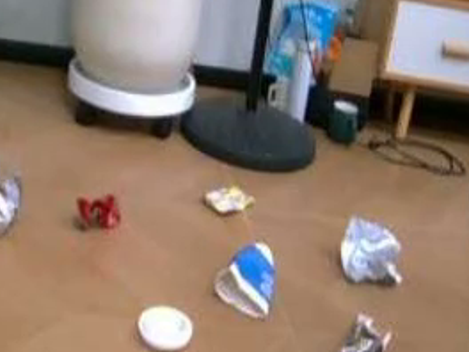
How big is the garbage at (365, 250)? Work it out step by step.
Real span ≈ 11.9 cm
Edges: (341, 250), (398, 250)
Span in pixels = 398 − 341 = 57 px
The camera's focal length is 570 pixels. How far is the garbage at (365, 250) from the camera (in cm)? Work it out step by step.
Depth = focal length × real span / span in pixels = 570 × 11.9 / 57 = 119.0 cm
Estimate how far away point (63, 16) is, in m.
2.059
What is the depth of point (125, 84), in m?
1.618
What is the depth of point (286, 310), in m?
1.103
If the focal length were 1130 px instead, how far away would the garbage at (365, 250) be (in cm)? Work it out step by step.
Depth = focal length × real span / span in pixels = 1130 × 11.9 / 57 = 235.9 cm
